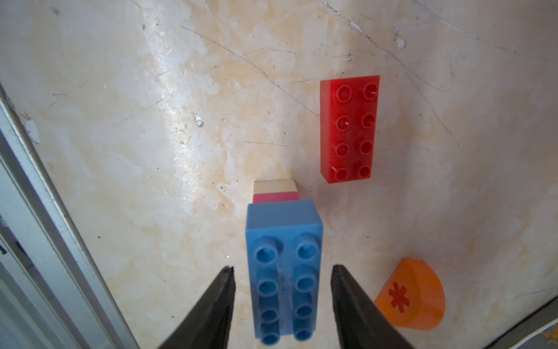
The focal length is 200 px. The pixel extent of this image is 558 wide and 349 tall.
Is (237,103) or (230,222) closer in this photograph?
(237,103)

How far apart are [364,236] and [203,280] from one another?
0.514ft

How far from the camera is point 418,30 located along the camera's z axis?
0.422ft

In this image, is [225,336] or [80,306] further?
[80,306]

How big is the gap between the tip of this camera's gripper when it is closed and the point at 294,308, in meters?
0.01

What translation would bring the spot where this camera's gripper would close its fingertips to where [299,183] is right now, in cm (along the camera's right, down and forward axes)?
(1.5, -4.2, 6.4)

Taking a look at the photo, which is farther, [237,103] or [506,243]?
[506,243]

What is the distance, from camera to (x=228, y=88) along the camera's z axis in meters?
0.13

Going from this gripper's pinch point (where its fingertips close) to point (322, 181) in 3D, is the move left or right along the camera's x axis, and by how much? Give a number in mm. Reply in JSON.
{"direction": "right", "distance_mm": 34}

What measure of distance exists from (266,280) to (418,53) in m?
0.16

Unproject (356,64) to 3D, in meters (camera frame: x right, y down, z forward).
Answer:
(0.051, -0.067, 0.132)

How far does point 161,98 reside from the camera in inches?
4.95

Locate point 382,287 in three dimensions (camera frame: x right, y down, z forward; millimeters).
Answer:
(111, 118, 215)

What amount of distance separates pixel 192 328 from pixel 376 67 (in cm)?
16.3

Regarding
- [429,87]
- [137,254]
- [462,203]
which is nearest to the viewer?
[429,87]

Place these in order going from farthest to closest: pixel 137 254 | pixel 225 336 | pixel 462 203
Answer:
pixel 462 203 > pixel 137 254 > pixel 225 336

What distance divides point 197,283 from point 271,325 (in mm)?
119

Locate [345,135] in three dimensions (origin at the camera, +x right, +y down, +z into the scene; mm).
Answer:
(43, -22, 128)

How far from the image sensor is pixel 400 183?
169 mm

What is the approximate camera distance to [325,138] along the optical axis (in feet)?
0.44

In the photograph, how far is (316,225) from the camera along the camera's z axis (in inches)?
3.14

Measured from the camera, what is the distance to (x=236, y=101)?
13.2 cm

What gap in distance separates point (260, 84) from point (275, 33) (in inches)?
1.13

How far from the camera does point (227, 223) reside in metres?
0.16

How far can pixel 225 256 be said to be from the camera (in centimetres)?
17.6

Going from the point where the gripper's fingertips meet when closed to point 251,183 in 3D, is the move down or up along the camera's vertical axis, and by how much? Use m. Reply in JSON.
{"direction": "up", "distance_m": 0.042}
